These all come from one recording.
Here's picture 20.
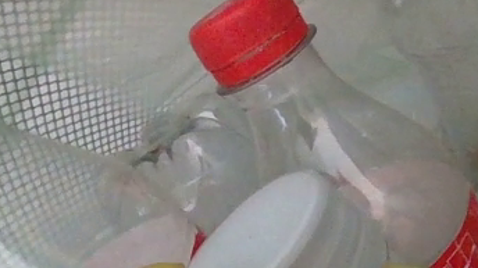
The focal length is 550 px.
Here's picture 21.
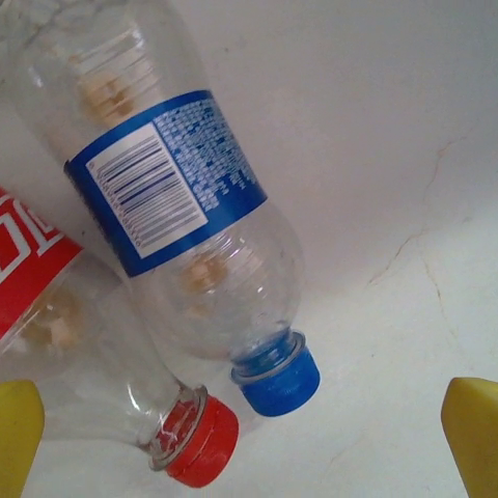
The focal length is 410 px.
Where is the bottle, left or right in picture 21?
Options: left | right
left
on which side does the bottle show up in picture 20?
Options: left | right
right
